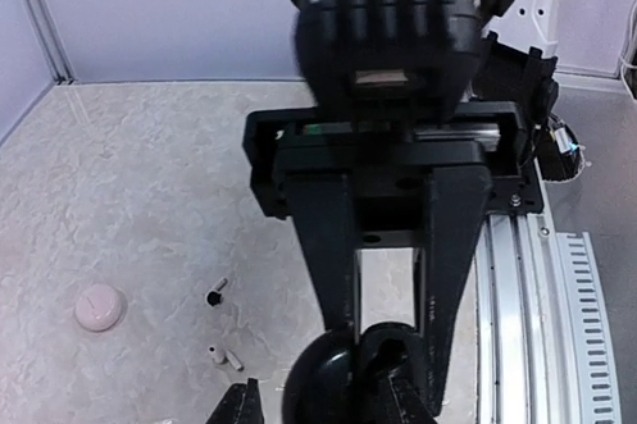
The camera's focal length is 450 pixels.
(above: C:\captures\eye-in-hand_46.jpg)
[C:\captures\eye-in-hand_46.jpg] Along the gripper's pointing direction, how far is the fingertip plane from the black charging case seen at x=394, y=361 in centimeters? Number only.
2.0

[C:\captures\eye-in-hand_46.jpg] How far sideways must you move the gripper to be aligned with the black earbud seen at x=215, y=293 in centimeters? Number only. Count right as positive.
-9.1

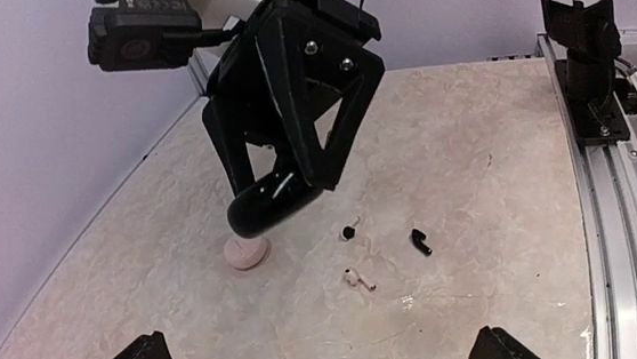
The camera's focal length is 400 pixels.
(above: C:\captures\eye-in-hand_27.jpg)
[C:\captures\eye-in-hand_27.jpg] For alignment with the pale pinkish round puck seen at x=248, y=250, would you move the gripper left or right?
left

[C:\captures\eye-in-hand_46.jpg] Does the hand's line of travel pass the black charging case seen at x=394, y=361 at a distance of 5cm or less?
Yes.

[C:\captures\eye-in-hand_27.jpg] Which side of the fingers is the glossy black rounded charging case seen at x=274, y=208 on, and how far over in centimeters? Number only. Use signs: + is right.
-1.8

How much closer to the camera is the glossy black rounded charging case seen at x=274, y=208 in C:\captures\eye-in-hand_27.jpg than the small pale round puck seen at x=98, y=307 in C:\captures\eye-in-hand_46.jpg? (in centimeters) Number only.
22.0

